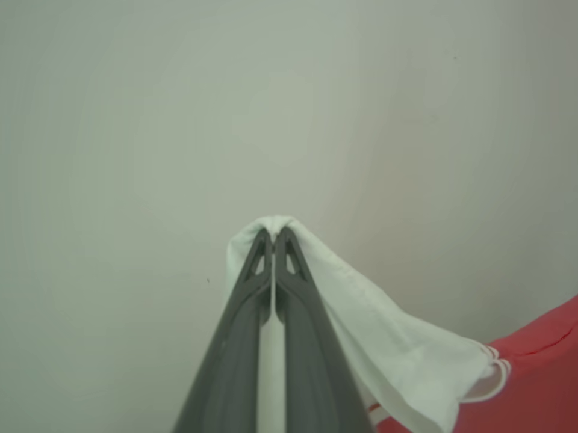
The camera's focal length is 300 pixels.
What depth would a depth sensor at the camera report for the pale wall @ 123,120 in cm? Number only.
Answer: 40.0
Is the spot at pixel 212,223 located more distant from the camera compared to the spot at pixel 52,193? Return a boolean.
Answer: true
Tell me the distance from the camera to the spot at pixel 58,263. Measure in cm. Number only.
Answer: 39.4
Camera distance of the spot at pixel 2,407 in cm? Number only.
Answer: 39.0
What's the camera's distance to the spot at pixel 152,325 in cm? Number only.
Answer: 47.1
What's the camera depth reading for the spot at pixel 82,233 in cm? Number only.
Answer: 40.1
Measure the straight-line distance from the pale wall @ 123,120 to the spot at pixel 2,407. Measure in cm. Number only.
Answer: 48.1
